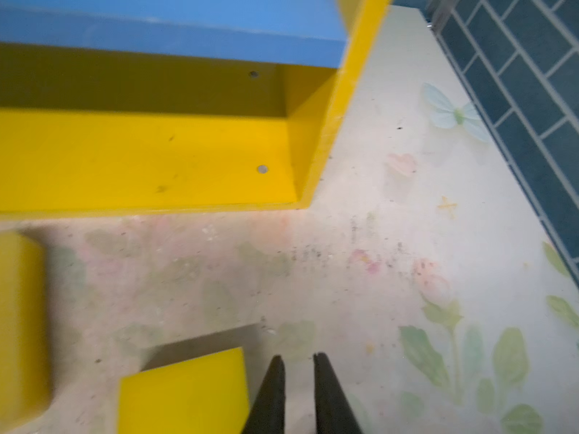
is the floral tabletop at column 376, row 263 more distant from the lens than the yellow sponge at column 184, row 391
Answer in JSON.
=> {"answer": true}
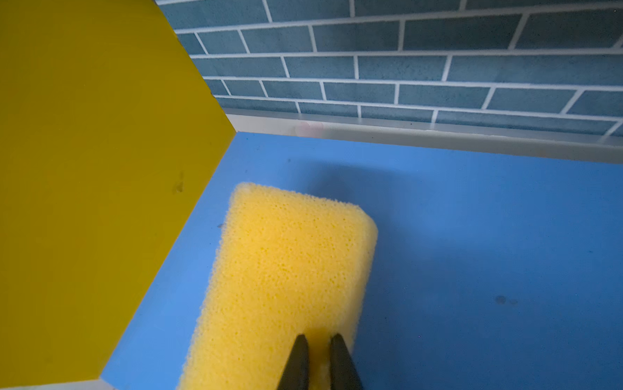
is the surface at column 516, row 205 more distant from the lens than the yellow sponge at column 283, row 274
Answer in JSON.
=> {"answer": true}
